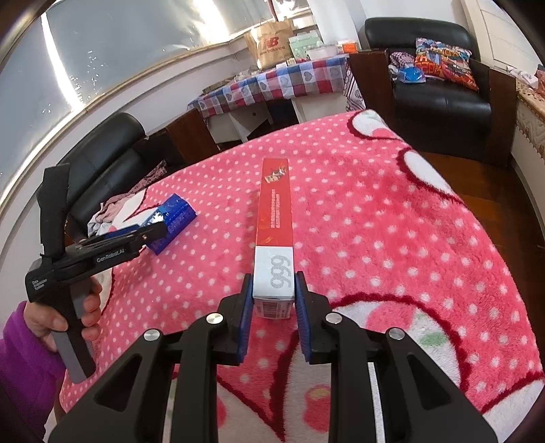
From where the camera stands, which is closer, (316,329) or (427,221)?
(316,329)

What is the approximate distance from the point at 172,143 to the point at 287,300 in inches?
33.06

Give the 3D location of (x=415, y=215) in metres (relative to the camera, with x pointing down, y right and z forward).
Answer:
(-0.007, 0.115, 0.143)

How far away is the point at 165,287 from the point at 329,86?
114.9cm

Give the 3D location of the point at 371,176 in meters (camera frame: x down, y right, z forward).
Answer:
(-0.048, 0.096, 0.186)

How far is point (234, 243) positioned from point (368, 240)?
121 millimetres

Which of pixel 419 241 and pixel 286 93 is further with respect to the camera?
pixel 286 93

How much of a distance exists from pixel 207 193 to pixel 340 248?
0.198 meters

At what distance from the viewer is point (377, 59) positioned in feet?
2.056

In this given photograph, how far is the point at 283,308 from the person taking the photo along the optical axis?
112mm

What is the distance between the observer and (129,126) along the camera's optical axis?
0.937m

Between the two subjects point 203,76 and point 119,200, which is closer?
point 119,200

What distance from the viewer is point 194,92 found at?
1.464 meters

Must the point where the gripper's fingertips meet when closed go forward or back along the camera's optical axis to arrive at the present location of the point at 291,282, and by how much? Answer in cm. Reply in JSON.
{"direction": "back", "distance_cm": 2.1}

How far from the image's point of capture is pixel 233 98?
123.0cm

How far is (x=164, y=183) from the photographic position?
34.1 centimetres

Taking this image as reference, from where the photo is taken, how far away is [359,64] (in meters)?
0.696

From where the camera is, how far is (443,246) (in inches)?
4.51

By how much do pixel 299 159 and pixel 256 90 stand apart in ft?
3.793

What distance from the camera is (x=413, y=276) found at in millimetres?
114

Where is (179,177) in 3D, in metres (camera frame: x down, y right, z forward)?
(-0.082, -0.163, 0.331)

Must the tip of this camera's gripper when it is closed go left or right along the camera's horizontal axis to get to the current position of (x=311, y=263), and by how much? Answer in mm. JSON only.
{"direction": "right", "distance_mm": 27}

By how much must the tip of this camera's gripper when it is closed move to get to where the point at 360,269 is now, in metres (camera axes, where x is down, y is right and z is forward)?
(-0.005, 0.059, 0.006)

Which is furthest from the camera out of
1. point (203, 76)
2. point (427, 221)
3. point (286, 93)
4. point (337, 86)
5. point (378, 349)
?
point (203, 76)

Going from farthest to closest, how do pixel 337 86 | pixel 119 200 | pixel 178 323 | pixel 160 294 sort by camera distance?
pixel 337 86 > pixel 119 200 > pixel 160 294 > pixel 178 323

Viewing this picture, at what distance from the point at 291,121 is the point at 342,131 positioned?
1.620 meters

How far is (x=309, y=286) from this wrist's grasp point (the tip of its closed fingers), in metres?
0.029
